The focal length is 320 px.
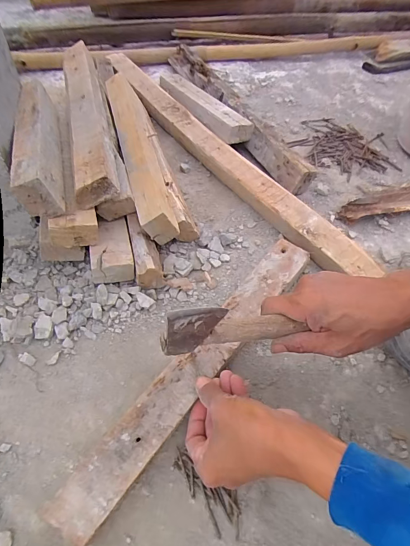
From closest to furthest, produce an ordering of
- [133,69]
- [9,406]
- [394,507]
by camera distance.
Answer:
[394,507] < [9,406] < [133,69]

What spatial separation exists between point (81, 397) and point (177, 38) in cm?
98.8

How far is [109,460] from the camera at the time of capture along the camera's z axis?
1.039ft

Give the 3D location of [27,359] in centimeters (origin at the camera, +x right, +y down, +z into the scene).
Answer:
(-22.1, 10.7, 40.2)

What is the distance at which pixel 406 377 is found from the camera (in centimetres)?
41.4

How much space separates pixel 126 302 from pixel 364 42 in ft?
3.531

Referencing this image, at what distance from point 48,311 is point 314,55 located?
3.269 ft

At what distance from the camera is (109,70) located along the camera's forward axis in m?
0.726

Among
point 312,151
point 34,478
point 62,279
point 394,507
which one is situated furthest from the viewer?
point 312,151

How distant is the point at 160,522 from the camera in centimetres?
31.9

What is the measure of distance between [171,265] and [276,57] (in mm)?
784

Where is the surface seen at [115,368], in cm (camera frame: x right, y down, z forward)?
(-11.2, 12.0, 40.7)

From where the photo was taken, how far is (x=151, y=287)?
458 millimetres

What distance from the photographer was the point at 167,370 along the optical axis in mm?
372

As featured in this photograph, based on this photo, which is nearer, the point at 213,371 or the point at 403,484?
the point at 403,484

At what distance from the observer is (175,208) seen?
0.488m

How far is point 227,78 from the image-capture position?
2.796 feet

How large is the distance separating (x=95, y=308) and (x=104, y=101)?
0.375 m

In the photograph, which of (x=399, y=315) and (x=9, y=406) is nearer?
(x=399, y=315)

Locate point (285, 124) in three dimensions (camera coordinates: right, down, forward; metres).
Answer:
(0.183, -0.339, 0.740)

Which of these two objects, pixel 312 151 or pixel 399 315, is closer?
pixel 399 315

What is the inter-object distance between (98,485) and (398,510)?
0.818ft

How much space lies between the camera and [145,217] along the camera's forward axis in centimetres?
43.4
